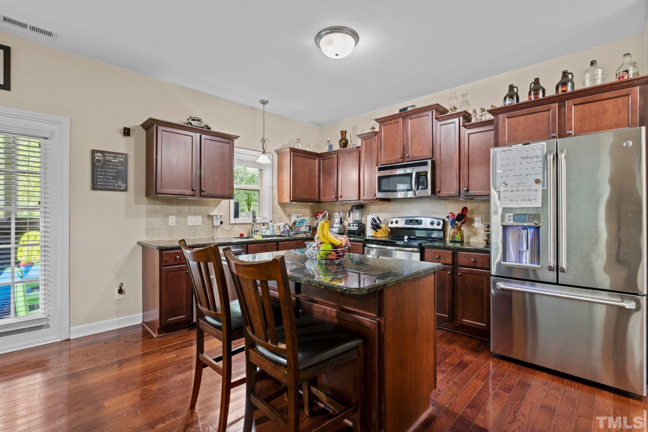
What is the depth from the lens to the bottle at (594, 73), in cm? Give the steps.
Edge pixels: (593, 59), (593, 85)
Physical span across the view ≈ 21.2 cm
Span in the image = 85 − 59 = 26 px
Focal length ≈ 310 px
Distance from the camera = focal length × physical span / span in the image = 310 × 21.2 / 26 = 252.8 cm
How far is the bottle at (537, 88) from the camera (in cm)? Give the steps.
Edge pixels: (536, 77), (536, 99)
Physical span across the view ≈ 19.5 cm
Span in the image = 99 − 77 = 22 px
Distance from the camera = focal length × physical span / span in the image = 310 × 19.5 / 22 = 274.8 cm
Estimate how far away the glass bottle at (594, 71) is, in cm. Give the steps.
Edge pixels: (593, 59), (593, 85)
Physical span across the view ≈ 21.1 cm
Span in the image = 85 − 59 = 26 px
Distance from the camera = focal length × physical span / span in the image = 310 × 21.1 / 26 = 251.6 cm
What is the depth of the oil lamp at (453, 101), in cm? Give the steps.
Edge pixels: (453, 88), (453, 111)
Physical span across the view ≈ 26.9 cm
Span in the image = 111 − 88 = 23 px
Distance from the camera = focal length × physical span / span in the image = 310 × 26.9 / 23 = 362.6 cm
